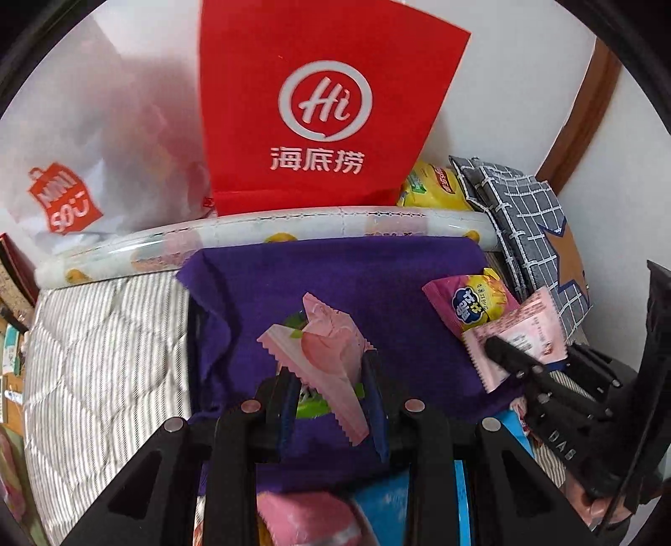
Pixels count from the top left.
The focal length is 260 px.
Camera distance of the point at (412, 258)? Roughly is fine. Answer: Measured from the camera, the point at (412, 258) is 29 centimeters away.
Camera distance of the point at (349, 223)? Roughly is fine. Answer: Measured from the camera, the point at (349, 223) is 25 centimeters away.
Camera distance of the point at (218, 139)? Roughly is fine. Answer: Measured from the camera, the point at (218, 139) is 19 centimeters away.
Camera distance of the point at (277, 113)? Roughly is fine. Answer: Measured from the camera, the point at (277, 113) is 19 centimeters away.
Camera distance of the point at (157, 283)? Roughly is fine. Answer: Measured from the camera, the point at (157, 283) is 23 centimeters away.
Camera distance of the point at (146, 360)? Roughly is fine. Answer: Measured from the camera, the point at (146, 360) is 19 centimeters away.
